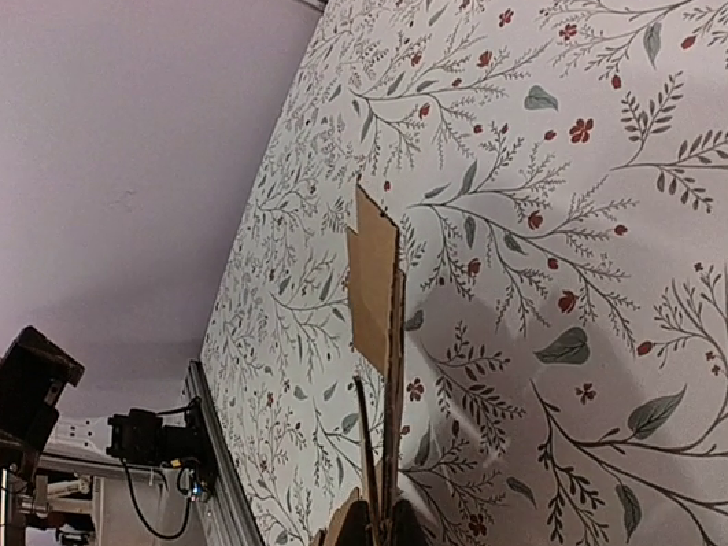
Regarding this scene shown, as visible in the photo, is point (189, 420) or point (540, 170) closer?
point (540, 170)

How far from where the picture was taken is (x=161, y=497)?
3.062 ft

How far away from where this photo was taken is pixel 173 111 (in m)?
0.725

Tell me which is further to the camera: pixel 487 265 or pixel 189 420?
pixel 189 420

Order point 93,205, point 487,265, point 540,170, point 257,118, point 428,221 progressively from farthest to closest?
point 257,118 > point 93,205 > point 428,221 > point 487,265 > point 540,170

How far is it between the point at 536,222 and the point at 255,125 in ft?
2.154

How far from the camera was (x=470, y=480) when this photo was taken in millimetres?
253

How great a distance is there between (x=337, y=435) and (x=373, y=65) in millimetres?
393

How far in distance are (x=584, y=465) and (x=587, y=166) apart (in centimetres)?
15.9

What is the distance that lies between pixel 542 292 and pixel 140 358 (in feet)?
2.638

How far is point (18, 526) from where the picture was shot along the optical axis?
0.816 m

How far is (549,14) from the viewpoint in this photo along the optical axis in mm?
281

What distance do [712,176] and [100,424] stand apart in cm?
76.9

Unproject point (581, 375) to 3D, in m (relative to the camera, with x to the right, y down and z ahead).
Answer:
(0.109, 0.051, 0.212)

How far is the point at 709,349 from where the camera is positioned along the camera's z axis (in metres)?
0.159

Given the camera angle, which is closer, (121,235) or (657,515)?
(657,515)

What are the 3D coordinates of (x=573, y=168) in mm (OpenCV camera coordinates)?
(119, -60, 244)

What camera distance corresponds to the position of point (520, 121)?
0.944 feet

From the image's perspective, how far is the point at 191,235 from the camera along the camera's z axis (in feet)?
2.648

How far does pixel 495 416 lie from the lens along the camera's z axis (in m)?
0.252

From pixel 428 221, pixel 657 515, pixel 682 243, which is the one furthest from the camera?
pixel 428 221

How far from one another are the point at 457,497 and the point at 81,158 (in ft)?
2.475

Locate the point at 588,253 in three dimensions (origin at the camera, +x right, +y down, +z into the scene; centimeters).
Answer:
(11.7, -1.1, 22.5)
